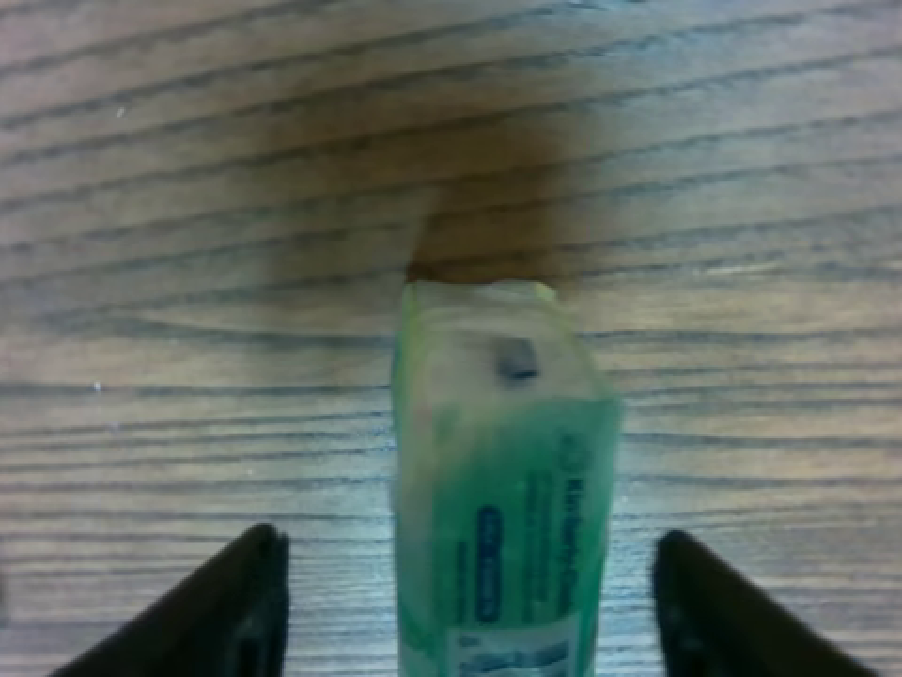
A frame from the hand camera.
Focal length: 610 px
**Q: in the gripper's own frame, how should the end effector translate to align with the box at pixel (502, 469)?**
2 mm right, 33 mm up

